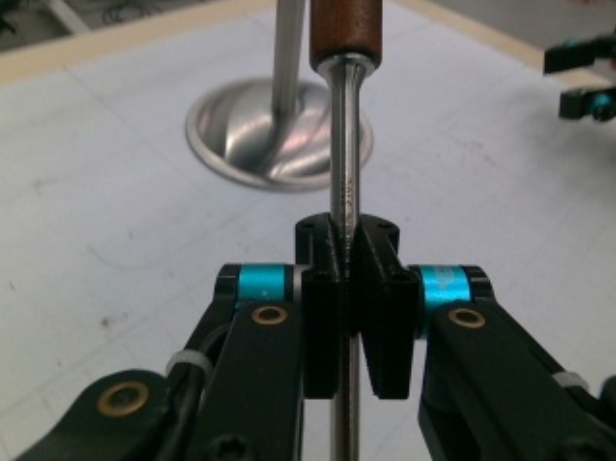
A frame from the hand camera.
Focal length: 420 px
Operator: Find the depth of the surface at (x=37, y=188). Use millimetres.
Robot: approx. 266 millimetres
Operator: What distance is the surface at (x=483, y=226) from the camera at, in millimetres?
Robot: approx. 294 millimetres
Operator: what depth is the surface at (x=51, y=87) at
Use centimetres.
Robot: approx. 33.7 centimetres
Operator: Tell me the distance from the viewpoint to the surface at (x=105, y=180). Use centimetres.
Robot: approx. 27.7 centimetres
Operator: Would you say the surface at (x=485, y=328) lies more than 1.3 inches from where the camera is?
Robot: yes
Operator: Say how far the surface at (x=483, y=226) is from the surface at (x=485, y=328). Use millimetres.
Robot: approx. 244 millimetres
